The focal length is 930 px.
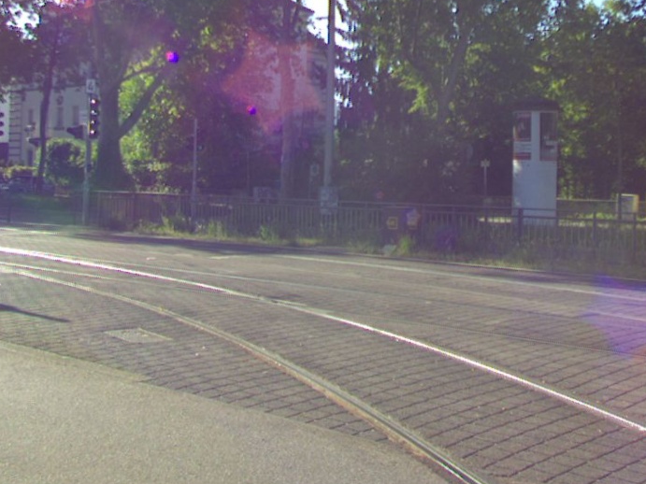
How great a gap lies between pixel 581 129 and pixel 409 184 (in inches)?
1171

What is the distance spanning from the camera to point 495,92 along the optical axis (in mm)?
48962

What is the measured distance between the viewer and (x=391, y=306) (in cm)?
1035

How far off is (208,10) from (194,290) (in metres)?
20.7

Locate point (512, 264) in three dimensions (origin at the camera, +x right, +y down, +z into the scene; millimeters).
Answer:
(3086, 349, 15155)

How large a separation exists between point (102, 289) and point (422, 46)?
2073cm

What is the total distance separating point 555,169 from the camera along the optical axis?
2857 centimetres

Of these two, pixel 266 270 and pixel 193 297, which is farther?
pixel 266 270

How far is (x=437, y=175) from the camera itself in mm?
28591

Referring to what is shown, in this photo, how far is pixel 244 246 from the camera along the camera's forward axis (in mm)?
18889

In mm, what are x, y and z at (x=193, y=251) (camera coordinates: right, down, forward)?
(-2497, 166, 18080)

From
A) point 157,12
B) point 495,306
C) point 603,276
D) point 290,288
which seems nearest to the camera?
point 495,306

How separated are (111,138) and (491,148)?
24544mm

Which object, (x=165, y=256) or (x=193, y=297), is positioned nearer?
(x=193, y=297)

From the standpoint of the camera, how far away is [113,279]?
12500 mm

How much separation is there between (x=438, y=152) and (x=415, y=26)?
4.05 metres

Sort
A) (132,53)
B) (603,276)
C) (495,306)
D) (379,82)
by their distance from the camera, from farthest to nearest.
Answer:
(379,82) > (132,53) > (603,276) > (495,306)

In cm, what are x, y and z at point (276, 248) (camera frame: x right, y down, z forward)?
(-90, 10, 1842)

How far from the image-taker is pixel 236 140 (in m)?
58.0

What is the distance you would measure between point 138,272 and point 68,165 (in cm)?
5598

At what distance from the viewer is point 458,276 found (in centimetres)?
1403

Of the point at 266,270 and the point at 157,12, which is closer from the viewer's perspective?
the point at 266,270

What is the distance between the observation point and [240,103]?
185 feet
